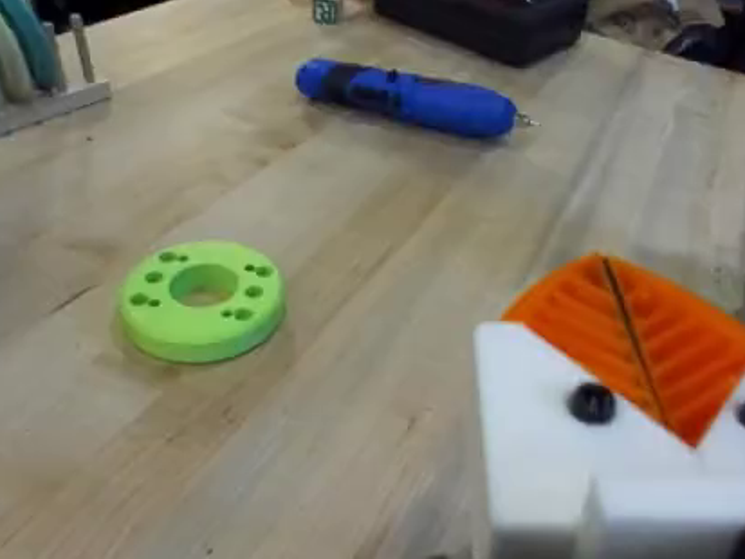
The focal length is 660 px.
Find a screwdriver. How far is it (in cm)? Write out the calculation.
Pixel: (406, 96)
Endpoints: (408, 125), (416, 75)
Size in pixels = sqrt((416 - 408)^2 + (125 - 75)^2) = 51 px
Real size: about 4.5 cm
Depth = focal length * real size / size in pixels = 660 * 4.5 / 51 = 58.2 cm
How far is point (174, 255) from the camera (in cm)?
39.5
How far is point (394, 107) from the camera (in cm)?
60.0
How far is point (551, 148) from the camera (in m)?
0.618
